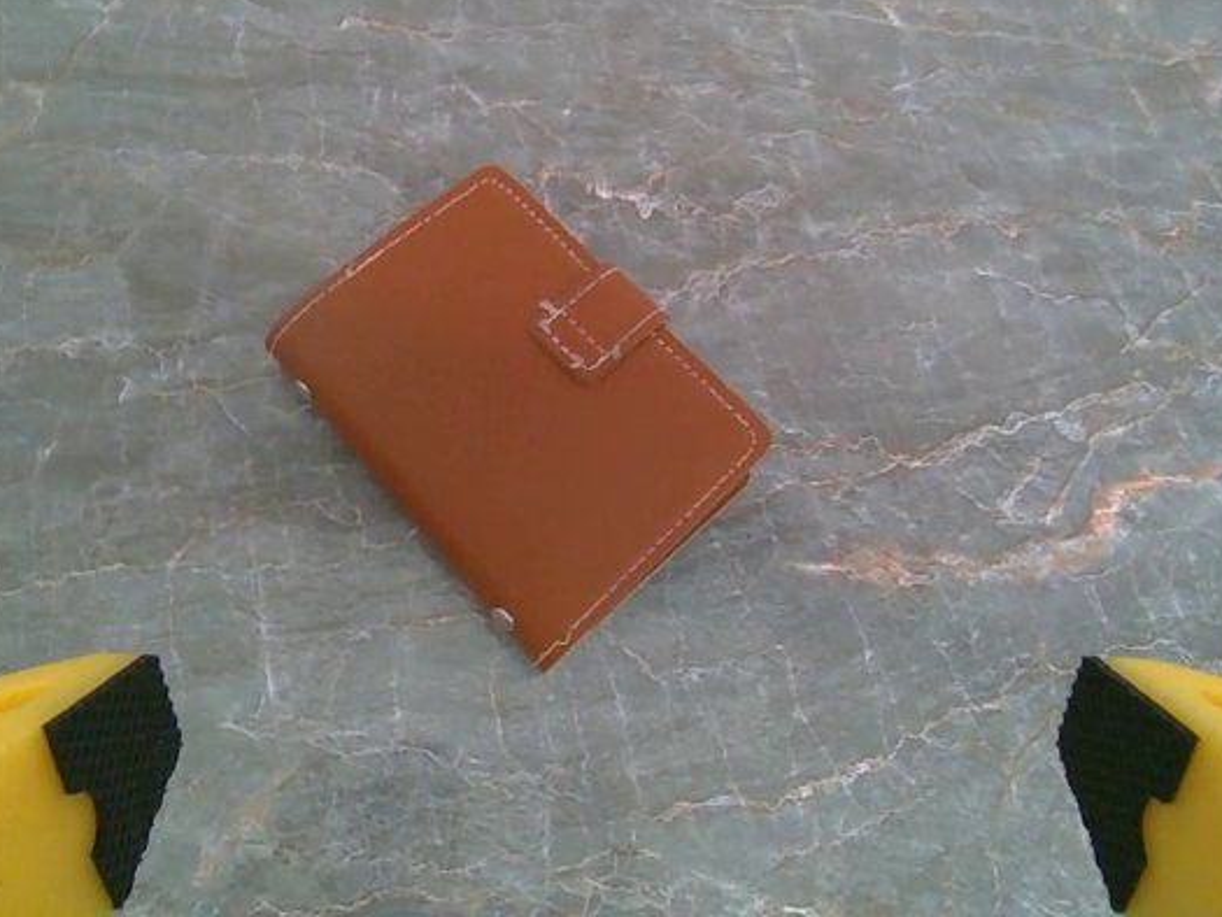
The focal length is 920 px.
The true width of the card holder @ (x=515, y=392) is 10.4cm.
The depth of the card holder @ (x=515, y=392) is 22.0cm.
